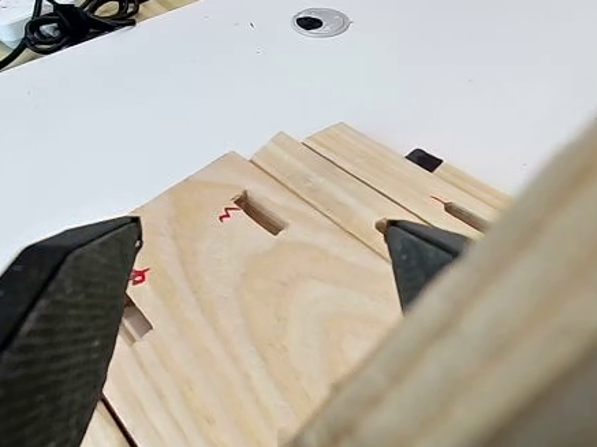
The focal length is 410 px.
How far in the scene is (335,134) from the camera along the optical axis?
10.96 inches

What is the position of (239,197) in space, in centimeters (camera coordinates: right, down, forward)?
(-3.4, -1.5, 23.6)

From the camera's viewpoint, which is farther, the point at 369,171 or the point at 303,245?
the point at 369,171

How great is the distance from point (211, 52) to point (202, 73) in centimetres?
3.5

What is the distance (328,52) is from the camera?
38.4 cm

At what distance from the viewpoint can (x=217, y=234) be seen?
0.714ft

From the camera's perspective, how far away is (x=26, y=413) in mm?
56

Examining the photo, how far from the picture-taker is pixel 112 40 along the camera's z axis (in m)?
0.39

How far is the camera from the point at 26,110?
317mm

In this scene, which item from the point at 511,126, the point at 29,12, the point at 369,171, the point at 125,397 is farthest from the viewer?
the point at 29,12

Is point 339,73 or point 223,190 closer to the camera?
point 223,190

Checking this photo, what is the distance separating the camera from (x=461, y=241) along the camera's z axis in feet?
0.28

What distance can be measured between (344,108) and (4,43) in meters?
0.34

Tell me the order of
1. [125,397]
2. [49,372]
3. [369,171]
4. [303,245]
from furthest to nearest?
[369,171], [303,245], [125,397], [49,372]

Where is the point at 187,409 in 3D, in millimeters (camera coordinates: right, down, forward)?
(-44, 74, 163)

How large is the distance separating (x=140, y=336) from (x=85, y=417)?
0.12m

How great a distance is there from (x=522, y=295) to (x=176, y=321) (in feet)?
0.47

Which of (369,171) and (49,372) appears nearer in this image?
(49,372)

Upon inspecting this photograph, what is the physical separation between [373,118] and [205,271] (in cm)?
19.2

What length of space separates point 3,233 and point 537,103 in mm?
395

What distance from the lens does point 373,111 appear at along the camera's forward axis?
1.088ft

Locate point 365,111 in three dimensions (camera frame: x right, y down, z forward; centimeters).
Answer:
(5.2, -8.9, 33.1)

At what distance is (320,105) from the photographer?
0.33m
